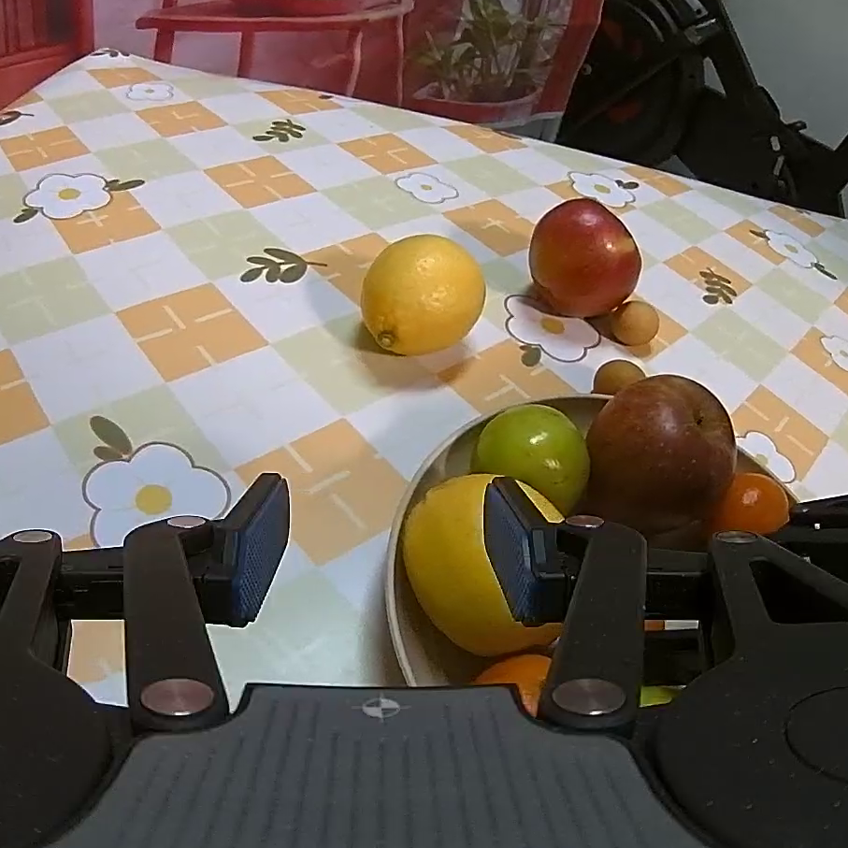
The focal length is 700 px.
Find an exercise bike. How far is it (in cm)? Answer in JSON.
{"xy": [642, 101], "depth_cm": 137.8}
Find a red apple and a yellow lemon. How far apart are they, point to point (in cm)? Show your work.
Red apple: pixel (585, 257), depth ≈ 34.5 cm
Yellow lemon: pixel (424, 287), depth ≈ 30.7 cm
Difference across the image ≈ 8.7 cm
Depth difference = 34.5 − 30.7 = 3.8 cm
Straight-line distance = √(difference across the image² + depth difference²) = √(8.7² + 3.8²) = 9.5 cm
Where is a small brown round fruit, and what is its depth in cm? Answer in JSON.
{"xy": [638, 321], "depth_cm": 36.2}
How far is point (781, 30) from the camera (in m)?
1.300
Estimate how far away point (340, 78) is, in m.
1.033
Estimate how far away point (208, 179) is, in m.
0.430
